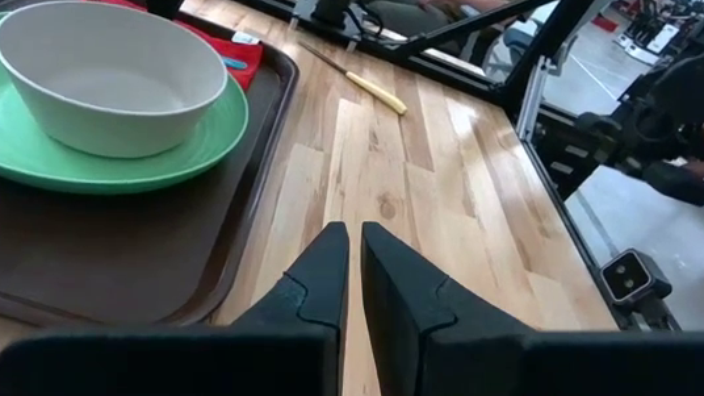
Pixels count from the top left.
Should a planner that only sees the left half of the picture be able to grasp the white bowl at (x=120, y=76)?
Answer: yes
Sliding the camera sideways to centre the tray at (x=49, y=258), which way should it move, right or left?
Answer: left
